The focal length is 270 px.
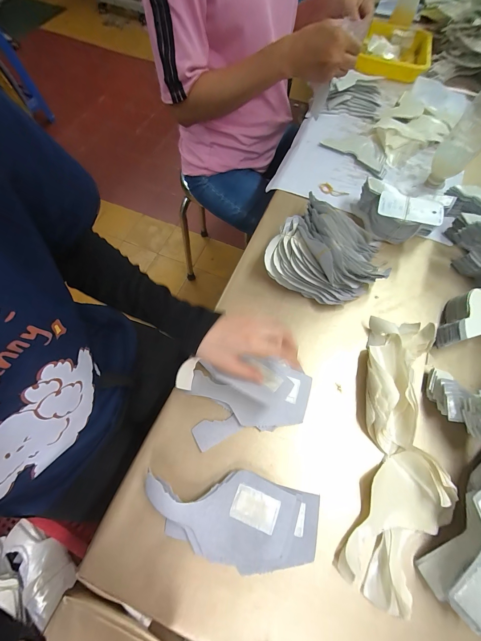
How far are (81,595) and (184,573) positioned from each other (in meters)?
0.112

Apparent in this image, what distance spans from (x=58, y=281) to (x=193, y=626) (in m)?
0.389

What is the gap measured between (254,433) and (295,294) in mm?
234

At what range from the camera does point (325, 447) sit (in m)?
0.380

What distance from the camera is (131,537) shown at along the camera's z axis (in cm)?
32.3

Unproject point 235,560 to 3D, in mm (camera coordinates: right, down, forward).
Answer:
(-5, 278, 314)

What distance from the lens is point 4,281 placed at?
0.194 meters

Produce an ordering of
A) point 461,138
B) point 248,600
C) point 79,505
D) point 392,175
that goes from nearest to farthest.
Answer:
point 248,600, point 79,505, point 461,138, point 392,175

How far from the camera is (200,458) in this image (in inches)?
14.22

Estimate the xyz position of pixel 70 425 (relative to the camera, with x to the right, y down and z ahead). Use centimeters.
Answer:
(-18.8, 11.6, 30.0)

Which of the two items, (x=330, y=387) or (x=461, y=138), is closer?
(x=330, y=387)

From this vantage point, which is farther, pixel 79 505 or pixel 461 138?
pixel 461 138

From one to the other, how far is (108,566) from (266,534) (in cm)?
18.4

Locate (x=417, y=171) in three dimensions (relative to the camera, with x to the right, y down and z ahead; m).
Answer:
(0.379, -0.321, 0.584)

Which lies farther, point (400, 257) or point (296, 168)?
point (296, 168)

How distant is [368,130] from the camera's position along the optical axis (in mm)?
604

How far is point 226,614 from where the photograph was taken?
300mm

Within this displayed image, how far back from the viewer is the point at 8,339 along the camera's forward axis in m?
0.213

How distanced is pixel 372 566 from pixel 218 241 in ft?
4.119

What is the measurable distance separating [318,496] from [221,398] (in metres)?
0.175

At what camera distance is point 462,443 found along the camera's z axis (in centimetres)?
37.4

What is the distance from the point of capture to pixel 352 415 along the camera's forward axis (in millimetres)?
396

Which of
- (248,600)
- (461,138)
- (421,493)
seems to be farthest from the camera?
(461,138)
